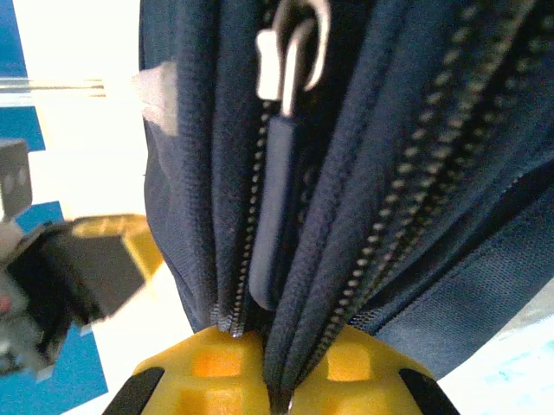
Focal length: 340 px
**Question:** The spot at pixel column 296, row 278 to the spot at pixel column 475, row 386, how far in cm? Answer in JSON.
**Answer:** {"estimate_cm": 14.9}

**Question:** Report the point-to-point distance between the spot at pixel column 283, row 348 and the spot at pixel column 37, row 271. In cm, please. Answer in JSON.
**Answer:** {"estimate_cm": 18.8}

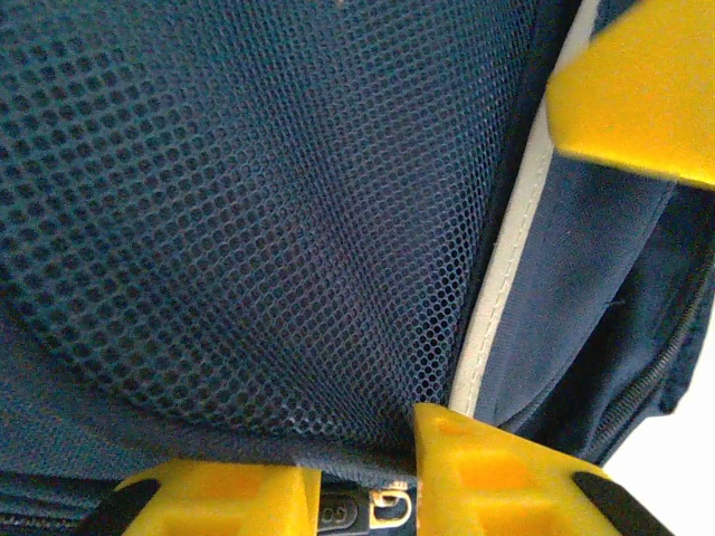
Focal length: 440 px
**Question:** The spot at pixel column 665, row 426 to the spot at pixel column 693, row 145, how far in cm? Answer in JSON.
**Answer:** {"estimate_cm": 25.9}

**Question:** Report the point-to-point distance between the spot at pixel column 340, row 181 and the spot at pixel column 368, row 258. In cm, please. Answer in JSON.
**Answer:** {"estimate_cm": 1.6}

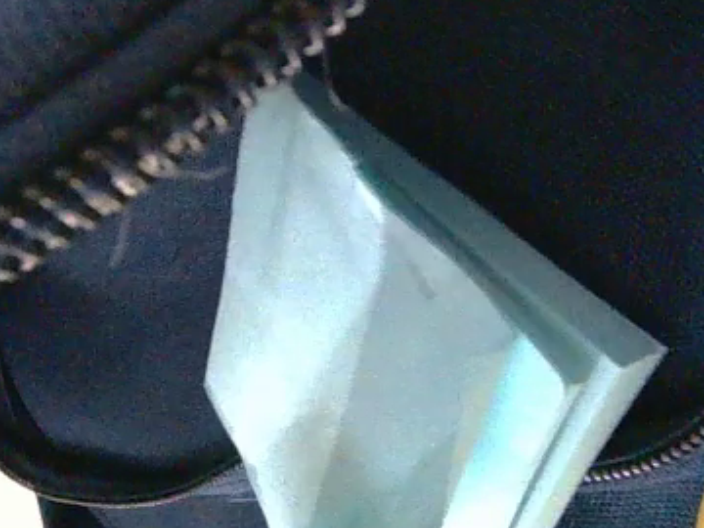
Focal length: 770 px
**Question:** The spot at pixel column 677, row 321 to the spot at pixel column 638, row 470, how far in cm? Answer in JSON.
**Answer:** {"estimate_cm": 2.2}

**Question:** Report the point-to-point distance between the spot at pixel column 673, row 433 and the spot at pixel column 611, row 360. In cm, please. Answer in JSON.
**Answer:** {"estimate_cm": 2.4}

